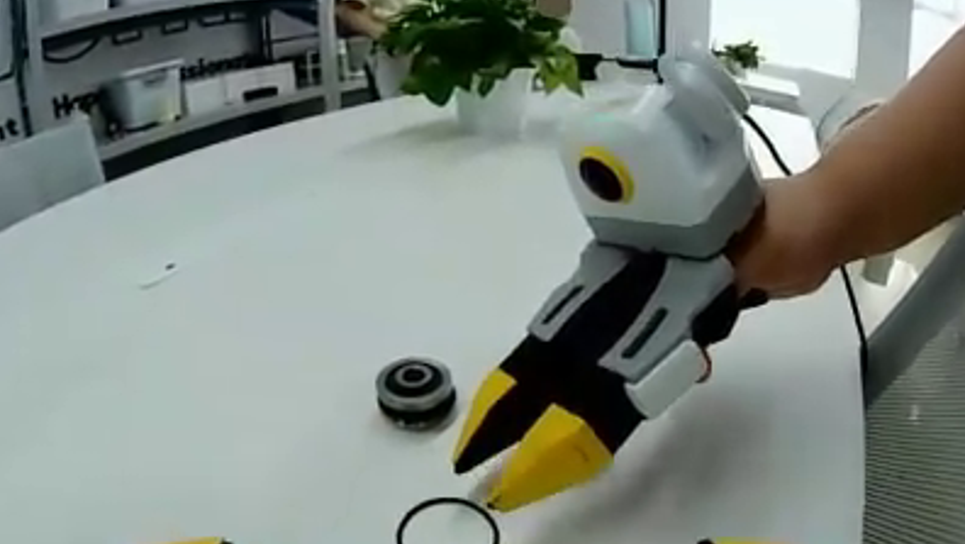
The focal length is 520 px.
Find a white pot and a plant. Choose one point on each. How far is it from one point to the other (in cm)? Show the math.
White pot: pixel (493, 113), depth ≈ 88.0 cm
Plant: pixel (466, 40), depth ≈ 78.9 cm
Offset across the image ≈ 11.3 cm
Depth offset = 88.0 − 78.9 = 9.1 cm
Straight-line distance = √(offset across the image² + depth offset²) = √(11.3² + 9.1²) = 14.5 cm
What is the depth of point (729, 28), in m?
4.493
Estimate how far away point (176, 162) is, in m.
0.883
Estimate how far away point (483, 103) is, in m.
0.870
